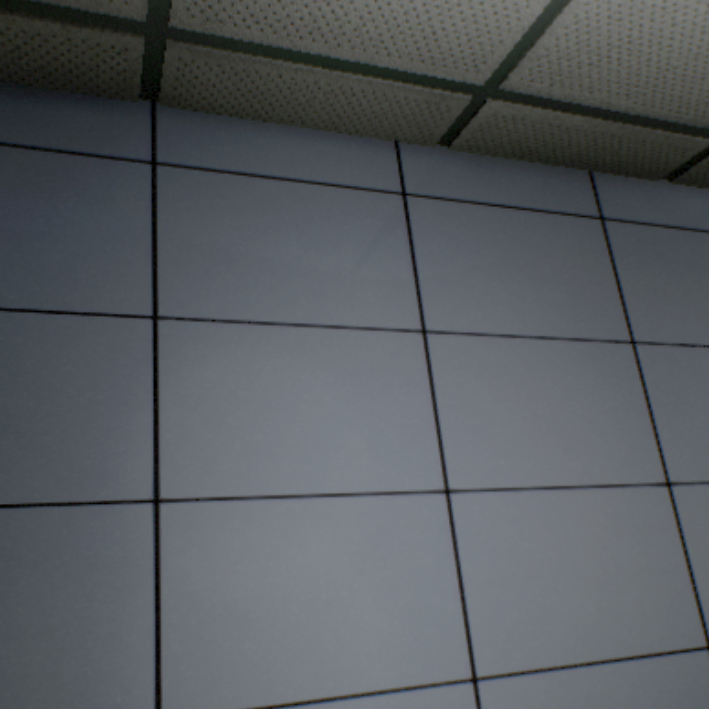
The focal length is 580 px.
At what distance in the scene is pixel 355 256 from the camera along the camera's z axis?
6.07 feet

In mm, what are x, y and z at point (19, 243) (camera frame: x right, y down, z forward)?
(-878, -289, 1433)

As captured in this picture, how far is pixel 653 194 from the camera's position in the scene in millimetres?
2516

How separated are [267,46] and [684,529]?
76.0 inches

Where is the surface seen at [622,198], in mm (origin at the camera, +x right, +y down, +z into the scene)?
(989, -584, 2437)

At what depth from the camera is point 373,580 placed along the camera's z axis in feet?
4.99

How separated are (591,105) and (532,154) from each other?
248 mm

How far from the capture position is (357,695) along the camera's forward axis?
140cm

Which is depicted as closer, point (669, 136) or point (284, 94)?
point (284, 94)

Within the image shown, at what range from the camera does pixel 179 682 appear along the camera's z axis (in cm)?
125

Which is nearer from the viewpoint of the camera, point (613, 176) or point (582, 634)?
point (582, 634)

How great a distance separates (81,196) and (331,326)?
79 cm

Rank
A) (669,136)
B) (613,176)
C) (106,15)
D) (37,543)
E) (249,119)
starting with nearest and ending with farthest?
1. (37,543)
2. (106,15)
3. (249,119)
4. (669,136)
5. (613,176)

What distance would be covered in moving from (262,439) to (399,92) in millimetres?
1137

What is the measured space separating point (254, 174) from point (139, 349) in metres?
0.68

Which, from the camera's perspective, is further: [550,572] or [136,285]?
[550,572]

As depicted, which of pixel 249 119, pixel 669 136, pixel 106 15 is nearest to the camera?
pixel 106 15

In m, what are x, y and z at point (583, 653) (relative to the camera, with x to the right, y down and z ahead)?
(0.63, 0.84, 1.70)

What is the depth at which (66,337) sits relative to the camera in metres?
1.40

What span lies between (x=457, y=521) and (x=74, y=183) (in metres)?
1.43

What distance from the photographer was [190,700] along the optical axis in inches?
49.0

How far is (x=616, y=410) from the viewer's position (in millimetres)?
2059

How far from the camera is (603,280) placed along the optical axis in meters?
2.24
